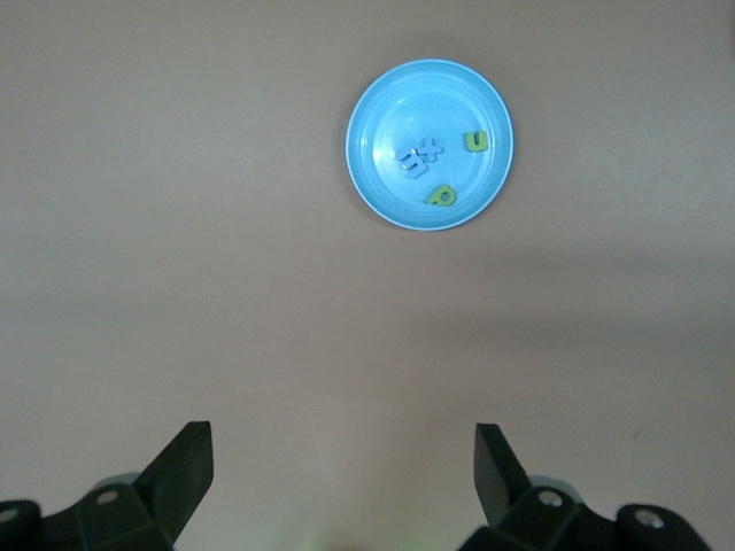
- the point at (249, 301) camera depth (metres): 0.605
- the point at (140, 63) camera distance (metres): 0.555
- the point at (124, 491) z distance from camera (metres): 0.107
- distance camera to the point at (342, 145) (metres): 0.560
